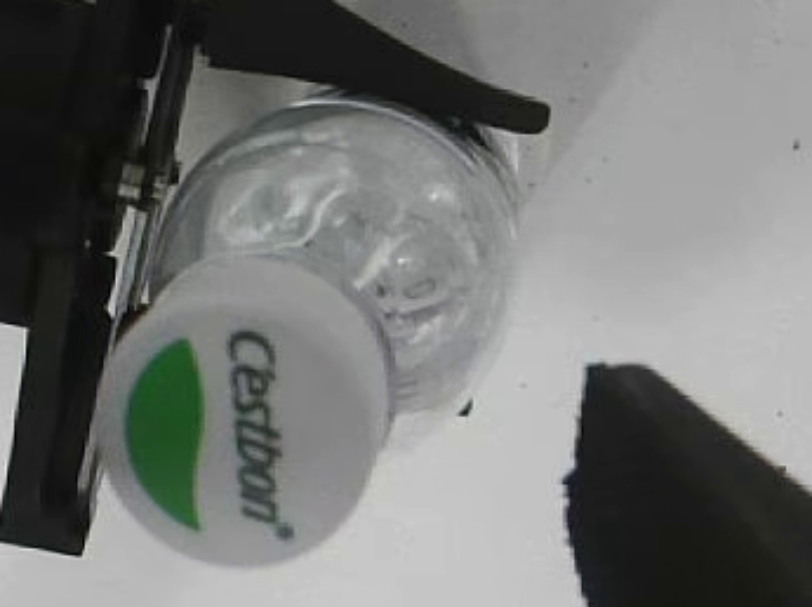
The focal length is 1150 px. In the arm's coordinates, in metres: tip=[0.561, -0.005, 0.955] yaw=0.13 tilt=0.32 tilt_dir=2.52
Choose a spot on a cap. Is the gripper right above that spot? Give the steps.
Cap: at (231, 438)
Going straight down, the gripper lands at: (278, 456)
Gap right in the picture ≈ -0.005 m
Gap up in the picture ≈ 0.002 m
Picture right, in the arm's axes = (cos(yaw), sin(yaw)) = (cos(0.13), sin(0.13)) = (0.992, 0.130)
Picture up, in the arm's axes = (-sin(yaw), cos(yaw)) = (-0.130, 0.992)
Move = gap right × picture right + gap up × picture up = -0.005 × (0.992, 0.130) + 0.002 × (-0.130, 0.992) = (-0.005, 0.001) m
Target = tip + move = (0.561, -0.005) + (-0.005, 0.001) = (0.556, -0.004) m
Distance to move = √((-0.005)² + 0.001²) = 0.005 m
Lined up (within 0.02 m)? 0.005 < 0.02, so yes
